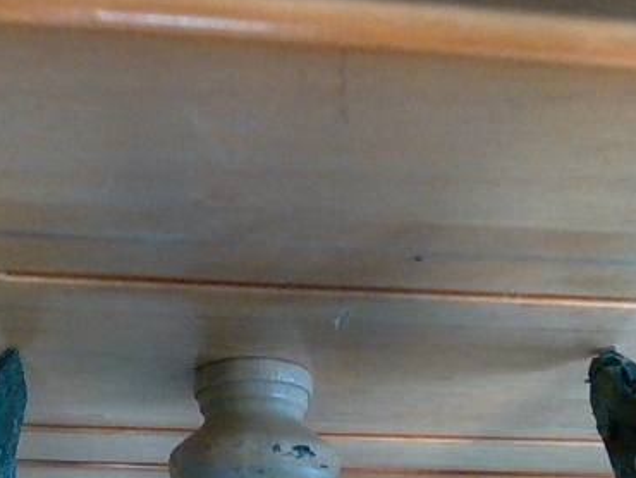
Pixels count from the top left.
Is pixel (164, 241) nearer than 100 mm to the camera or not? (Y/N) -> Y.
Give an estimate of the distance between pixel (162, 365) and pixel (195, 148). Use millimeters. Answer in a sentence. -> My estimate is 54 mm.
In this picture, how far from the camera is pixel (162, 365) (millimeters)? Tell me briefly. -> Close to 103 mm.
